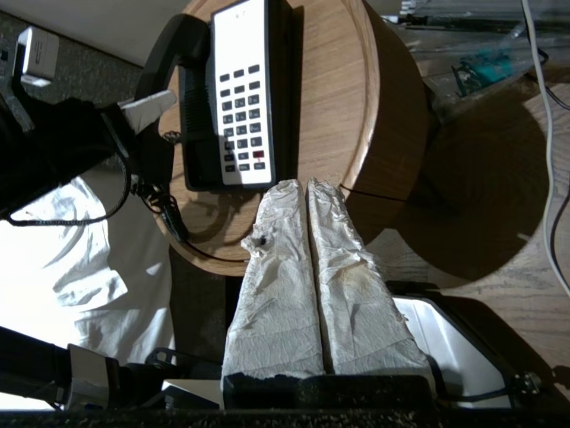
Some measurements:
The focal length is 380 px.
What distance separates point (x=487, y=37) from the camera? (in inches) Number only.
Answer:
27.9
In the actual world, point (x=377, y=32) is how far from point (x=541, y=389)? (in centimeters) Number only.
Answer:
59.7
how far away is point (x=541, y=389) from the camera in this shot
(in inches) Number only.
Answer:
23.8
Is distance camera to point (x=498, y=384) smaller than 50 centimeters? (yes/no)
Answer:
no
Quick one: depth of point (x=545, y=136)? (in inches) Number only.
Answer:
31.0
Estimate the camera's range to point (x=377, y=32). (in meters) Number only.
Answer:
0.361
